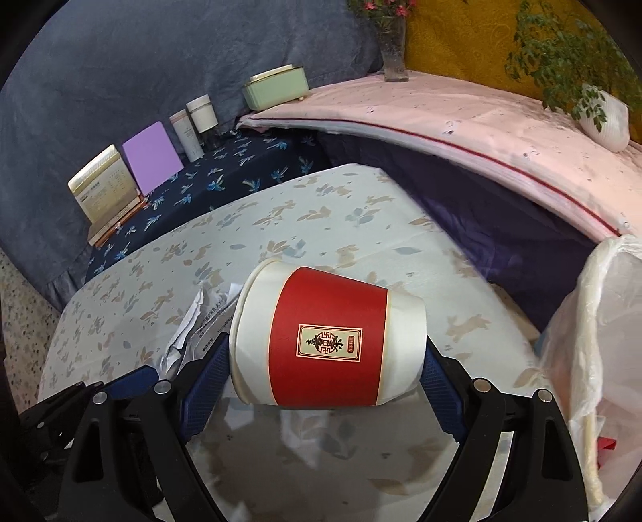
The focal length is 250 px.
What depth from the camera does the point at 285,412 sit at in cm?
12.5

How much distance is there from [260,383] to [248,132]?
861 millimetres

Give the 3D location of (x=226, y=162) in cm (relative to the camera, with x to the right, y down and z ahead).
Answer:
(-25.3, -28.2, 57.4)

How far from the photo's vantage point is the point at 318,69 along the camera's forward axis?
73.1cm

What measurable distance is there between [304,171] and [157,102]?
580mm

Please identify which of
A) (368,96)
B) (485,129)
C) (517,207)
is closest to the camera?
(485,129)

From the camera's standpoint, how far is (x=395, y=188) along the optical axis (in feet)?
0.84

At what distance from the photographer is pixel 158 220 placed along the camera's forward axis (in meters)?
0.45

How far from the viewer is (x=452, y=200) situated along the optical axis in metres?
0.45

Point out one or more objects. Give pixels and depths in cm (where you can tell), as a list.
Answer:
- red-and-white paper cup (325, 337): 9.8 cm
- thin white plastic bag (602, 341)

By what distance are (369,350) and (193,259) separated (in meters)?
0.23

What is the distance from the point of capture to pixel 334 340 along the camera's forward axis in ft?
0.32

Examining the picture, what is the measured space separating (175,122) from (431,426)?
0.91 metres

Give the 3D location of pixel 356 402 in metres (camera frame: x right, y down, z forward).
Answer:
(0.015, 0.060, 0.102)

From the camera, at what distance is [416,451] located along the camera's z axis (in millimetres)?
93

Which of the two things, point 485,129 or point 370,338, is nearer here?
point 370,338

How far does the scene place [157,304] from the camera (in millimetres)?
217
